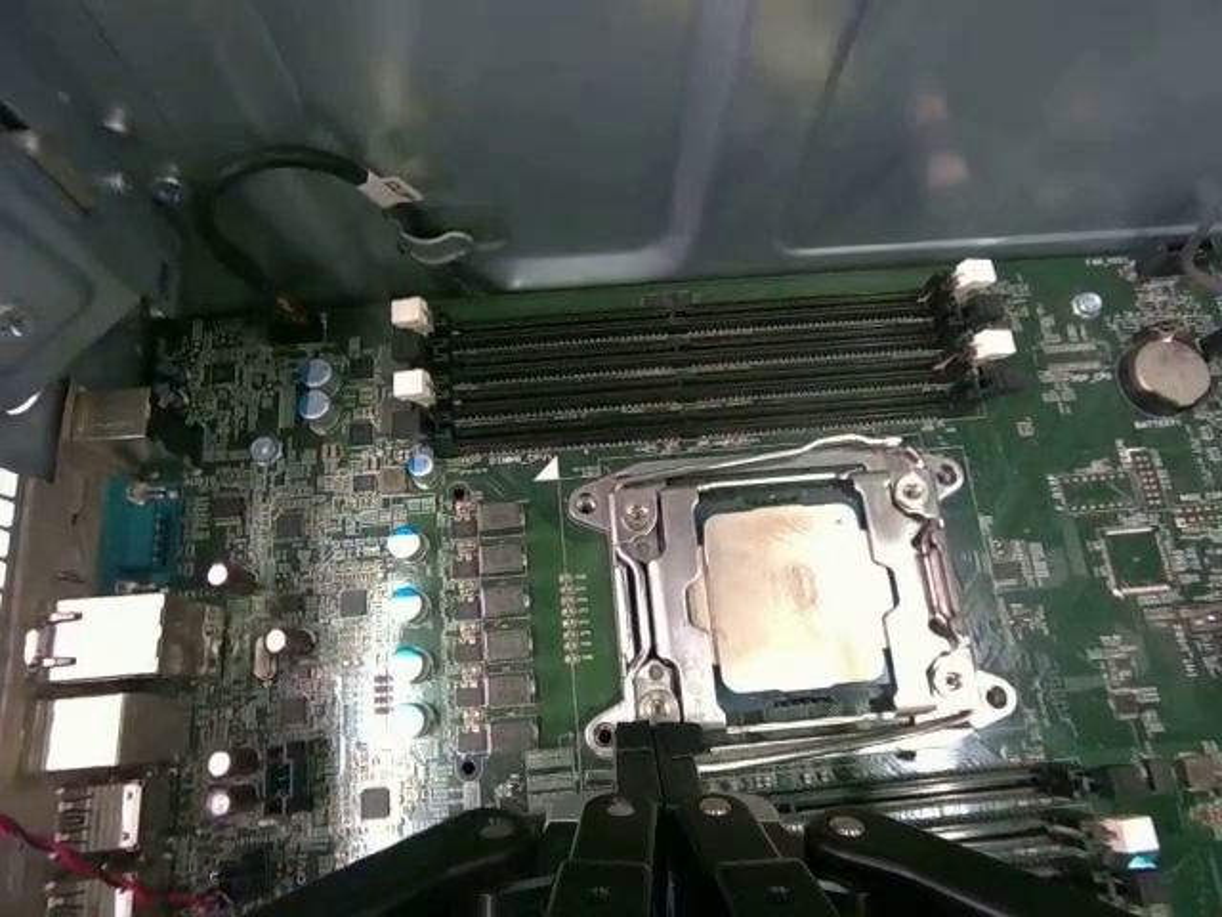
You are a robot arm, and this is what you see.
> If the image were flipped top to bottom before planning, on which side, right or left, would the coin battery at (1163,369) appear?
right
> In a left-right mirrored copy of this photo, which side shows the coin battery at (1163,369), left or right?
left
